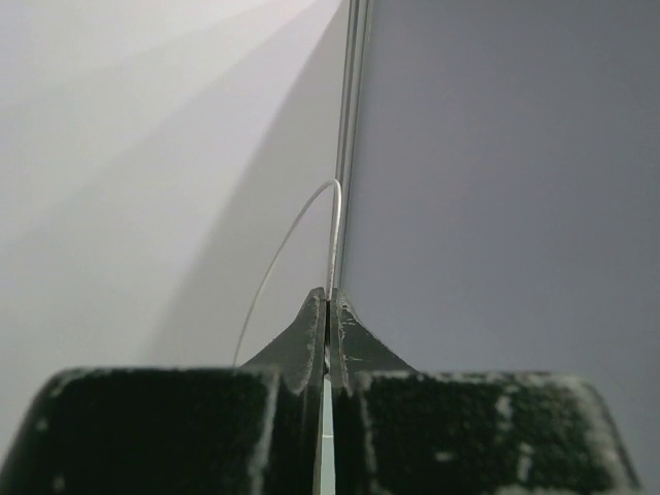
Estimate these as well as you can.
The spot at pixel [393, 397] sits 3.3 centimetres from the camera.
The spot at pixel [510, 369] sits 83.1 centimetres from the camera.
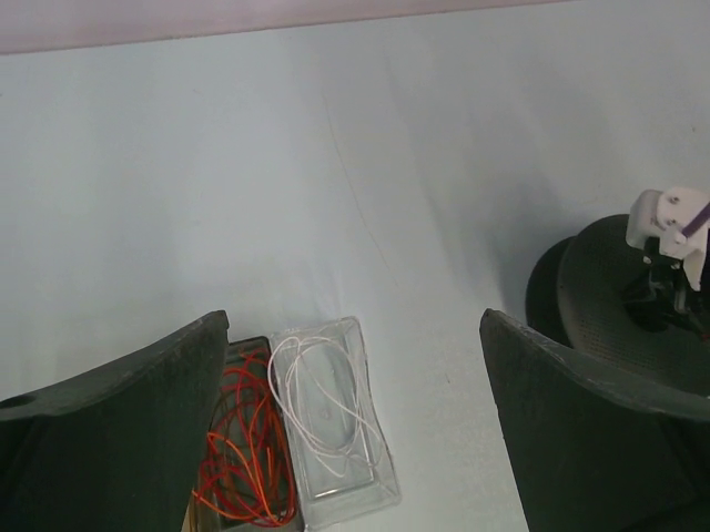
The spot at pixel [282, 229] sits 47.1 centimetres from the camera.
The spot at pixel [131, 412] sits 8.7 centimetres from the camera.
